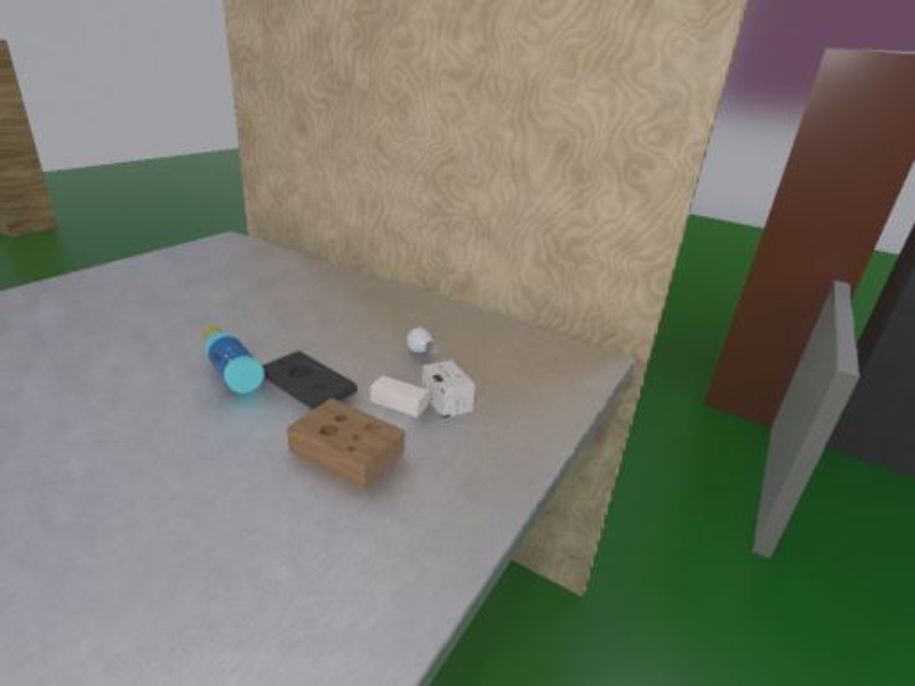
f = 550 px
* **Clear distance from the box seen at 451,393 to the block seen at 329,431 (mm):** 85
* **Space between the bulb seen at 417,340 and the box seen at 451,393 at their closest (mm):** 69
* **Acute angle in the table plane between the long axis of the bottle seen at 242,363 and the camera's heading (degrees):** 41
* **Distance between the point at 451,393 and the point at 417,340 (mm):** 164
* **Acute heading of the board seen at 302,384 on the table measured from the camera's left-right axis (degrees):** 39
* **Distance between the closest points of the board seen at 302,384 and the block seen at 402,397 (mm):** 28
